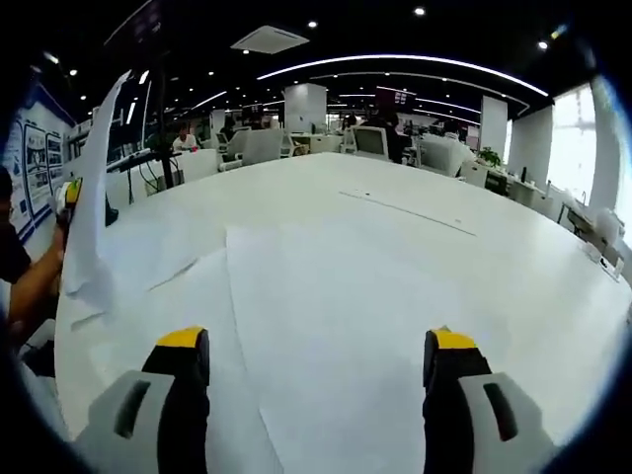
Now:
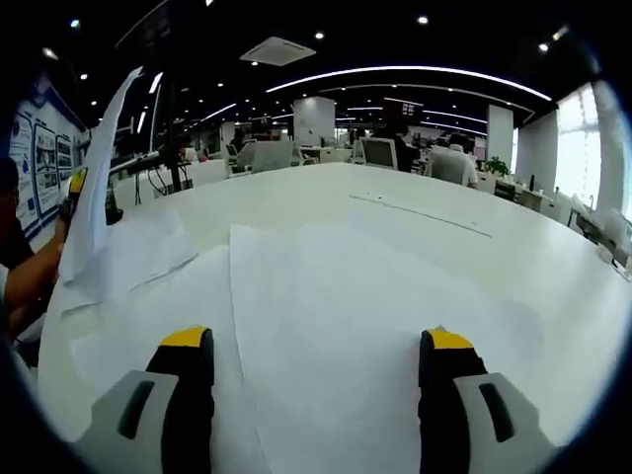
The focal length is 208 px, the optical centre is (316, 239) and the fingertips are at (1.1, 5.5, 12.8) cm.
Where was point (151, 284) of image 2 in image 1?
[154, 292]
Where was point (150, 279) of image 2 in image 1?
[153, 287]
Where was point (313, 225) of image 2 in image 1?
[304, 227]
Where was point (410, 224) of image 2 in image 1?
[398, 225]
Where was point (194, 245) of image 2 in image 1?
[191, 248]
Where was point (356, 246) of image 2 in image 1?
[346, 249]
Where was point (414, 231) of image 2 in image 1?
[401, 233]
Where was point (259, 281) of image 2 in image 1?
[255, 286]
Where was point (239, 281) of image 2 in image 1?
[237, 286]
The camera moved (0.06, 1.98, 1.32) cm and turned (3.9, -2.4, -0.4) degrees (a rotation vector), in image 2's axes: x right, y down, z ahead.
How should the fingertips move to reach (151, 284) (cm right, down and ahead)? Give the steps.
Same point in image 1: (154, 292)
Lens distortion: too large to triangulate
Depth by eye ~ 15.1 cm
Right of the camera ~ -16.0 cm
Down from the camera ~ 4.4 cm
Offset = (right, down, depth) - fingertips = (-16.0, 4.4, 15.1) - (1.1, 5.5, 12.8) = (-17.1, -1.1, 2.3) cm
Between the fingers? no
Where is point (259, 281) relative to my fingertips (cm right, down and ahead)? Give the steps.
Same point in image 1: (255, 286)
Lens distortion: small
Without the rotation = (255, 286) rotated by (-3.9, 2.4, 0.4) degrees = (263, 300)
Parallax in y = 300 - 281 = 19 px
Pixels from centre = 300 - 239 = 61 px
Depth = (focal length * move down - pixels from centre * move ahead) / parallax = (208 * 1.98 - 61 * 1.32) / 19 = (411.84 - 80.52) / 19 = 331.32 / 19 = 17.4 cm
Right of the camera ~ -5.0 cm
Down from the camera ~ 3.7 cm
Offset = (right, down, depth) - fingertips = (-5.0, 3.7, 17.4) - (1.1, 5.5, 12.8) = (-6.1, -1.8, 4.6) cm
Between the fingers? no
